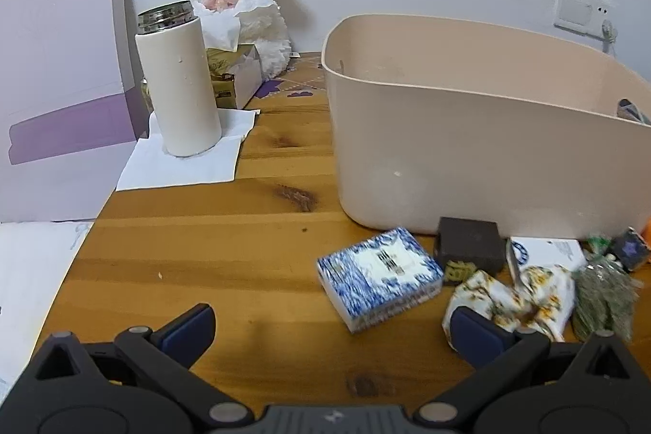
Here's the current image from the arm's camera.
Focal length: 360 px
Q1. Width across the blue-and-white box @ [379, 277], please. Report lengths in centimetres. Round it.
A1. I'd put it at 7 centimetres.

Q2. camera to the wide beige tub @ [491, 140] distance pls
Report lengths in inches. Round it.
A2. Roughly 7 inches.

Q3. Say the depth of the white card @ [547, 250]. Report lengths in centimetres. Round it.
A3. Maybe 23 centimetres.

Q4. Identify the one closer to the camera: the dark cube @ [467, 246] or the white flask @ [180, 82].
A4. It's the dark cube.

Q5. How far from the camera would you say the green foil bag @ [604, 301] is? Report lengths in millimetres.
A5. Approximately 175 millimetres.

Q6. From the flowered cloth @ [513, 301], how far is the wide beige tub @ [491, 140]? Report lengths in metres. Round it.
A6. Straight line: 0.09 metres.

